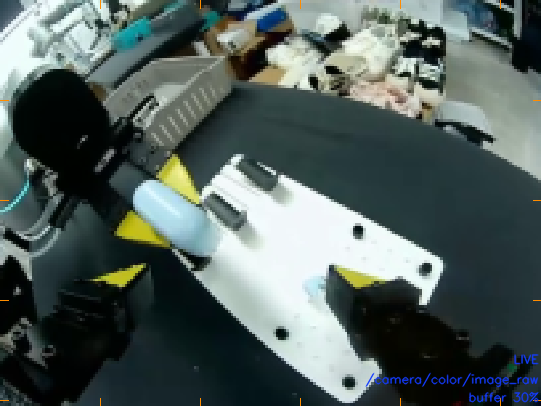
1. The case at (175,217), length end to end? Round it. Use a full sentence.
Measured end to end, the case at (175,217) is approximately 6 cm.
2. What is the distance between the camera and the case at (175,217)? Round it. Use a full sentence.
The case at (175,217) sits 12 cm from the camera.
